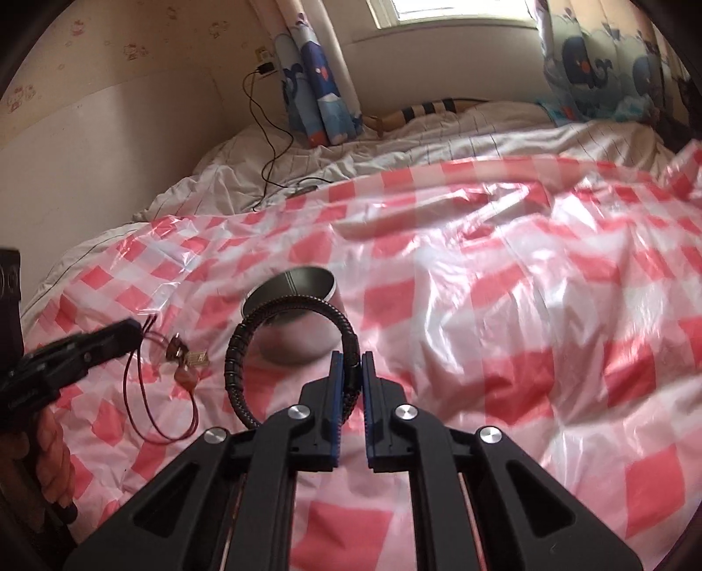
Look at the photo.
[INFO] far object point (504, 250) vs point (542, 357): point (504, 250)
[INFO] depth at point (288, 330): 224 mm
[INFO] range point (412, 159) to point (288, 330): 538 mm
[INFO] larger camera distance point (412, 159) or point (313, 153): point (313, 153)
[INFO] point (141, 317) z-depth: 341 mm
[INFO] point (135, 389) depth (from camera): 248 mm
